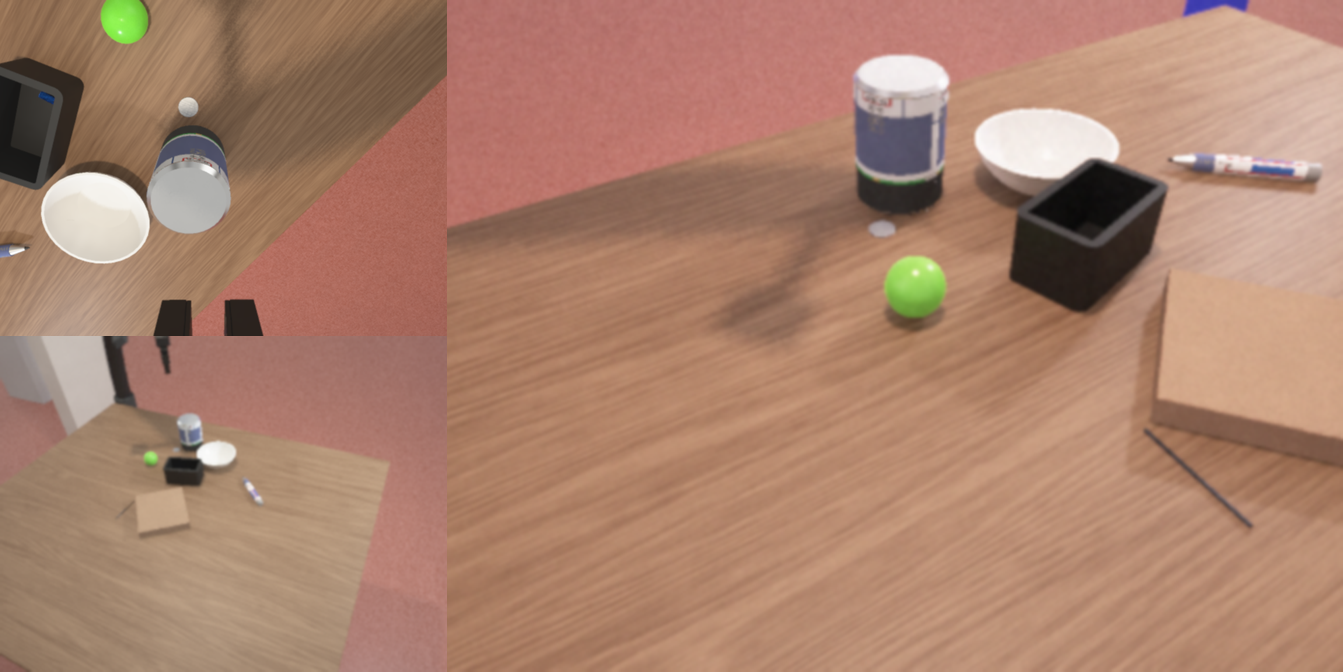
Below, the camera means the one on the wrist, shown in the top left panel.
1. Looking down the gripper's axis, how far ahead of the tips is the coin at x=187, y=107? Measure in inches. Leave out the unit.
10.4
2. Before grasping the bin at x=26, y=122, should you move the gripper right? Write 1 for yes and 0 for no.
0
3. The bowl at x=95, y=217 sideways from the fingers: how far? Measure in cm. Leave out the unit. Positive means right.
-14.1
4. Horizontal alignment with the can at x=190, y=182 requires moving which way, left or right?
left
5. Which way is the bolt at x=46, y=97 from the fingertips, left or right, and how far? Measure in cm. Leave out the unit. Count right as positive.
-16.7
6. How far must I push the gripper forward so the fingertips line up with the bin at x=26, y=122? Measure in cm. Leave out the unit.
26.4
